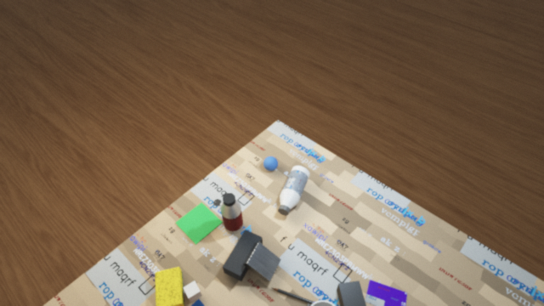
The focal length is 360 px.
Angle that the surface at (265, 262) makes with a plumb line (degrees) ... 56
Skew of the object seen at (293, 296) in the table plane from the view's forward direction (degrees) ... 69
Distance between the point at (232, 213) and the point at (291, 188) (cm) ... 18.3
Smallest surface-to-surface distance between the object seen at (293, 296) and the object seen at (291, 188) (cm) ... 18.7
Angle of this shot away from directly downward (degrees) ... 41
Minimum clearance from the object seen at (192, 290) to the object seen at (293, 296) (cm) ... 15.8
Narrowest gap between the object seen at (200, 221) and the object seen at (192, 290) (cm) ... 10.3
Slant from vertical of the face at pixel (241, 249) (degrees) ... 90
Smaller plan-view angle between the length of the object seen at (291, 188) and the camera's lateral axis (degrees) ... 68
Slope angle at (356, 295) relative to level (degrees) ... 0
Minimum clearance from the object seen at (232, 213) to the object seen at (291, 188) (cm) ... 9.3
